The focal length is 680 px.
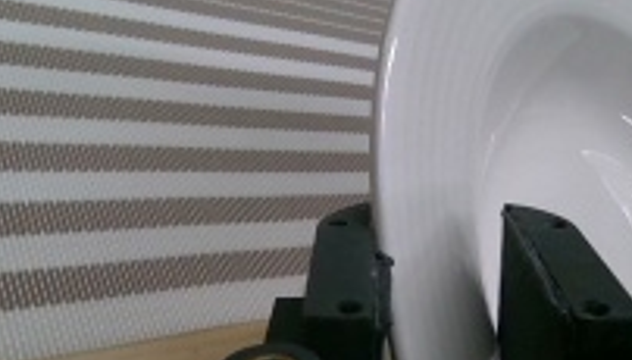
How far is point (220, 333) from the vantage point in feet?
0.65

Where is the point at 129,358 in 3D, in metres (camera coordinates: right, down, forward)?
(-0.048, 0.047, 0.180)

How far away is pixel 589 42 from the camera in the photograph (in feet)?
0.57

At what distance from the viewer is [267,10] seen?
339 mm

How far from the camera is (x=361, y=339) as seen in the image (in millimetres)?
74

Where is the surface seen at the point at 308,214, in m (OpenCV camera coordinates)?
(-0.002, 0.013, 0.252)

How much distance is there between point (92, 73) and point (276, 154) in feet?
0.23

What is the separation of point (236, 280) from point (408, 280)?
13.2 cm

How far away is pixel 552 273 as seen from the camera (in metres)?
0.08

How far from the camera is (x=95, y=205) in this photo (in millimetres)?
208

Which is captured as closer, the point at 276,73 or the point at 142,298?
the point at 142,298

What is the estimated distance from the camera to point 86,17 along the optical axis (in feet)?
0.88

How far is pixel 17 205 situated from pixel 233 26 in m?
0.15

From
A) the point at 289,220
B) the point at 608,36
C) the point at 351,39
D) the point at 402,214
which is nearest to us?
the point at 402,214

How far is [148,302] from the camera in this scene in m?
0.19

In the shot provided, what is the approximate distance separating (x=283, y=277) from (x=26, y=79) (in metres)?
0.10

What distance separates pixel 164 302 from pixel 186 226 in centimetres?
3.0

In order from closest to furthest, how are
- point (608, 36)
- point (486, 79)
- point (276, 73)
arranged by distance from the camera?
point (486, 79)
point (608, 36)
point (276, 73)

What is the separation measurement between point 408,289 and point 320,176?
0.18m

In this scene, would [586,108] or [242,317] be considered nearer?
[586,108]

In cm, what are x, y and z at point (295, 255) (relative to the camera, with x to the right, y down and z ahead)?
(-0.6, 2.6, 23.4)

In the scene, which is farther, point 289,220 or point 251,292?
point 289,220

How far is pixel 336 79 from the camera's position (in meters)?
0.33
